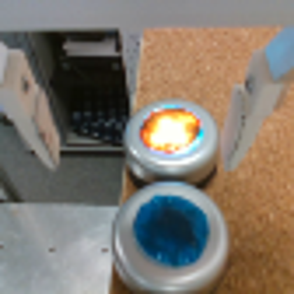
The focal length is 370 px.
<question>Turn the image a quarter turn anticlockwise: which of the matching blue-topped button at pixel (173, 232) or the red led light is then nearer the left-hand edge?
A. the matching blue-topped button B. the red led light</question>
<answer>B.</answer>
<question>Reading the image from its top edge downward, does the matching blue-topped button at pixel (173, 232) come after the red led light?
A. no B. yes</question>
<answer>B.</answer>
